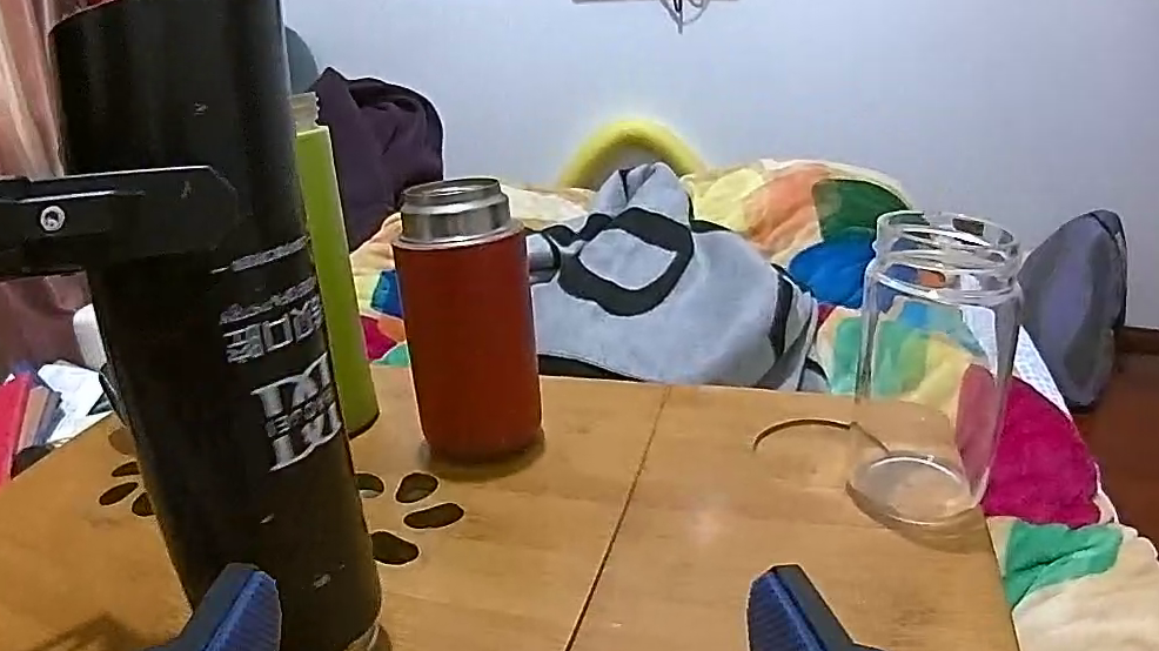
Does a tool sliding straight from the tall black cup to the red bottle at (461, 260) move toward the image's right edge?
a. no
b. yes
b
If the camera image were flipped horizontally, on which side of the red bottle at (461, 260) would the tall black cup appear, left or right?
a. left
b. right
b
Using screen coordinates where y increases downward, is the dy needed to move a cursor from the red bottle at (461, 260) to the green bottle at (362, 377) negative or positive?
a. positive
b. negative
a
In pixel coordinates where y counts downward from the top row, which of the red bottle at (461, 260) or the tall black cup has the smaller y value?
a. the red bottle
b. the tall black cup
b
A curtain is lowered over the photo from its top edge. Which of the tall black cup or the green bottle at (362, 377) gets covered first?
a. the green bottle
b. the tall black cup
b
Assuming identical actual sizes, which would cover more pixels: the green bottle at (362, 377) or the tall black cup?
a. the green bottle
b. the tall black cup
b
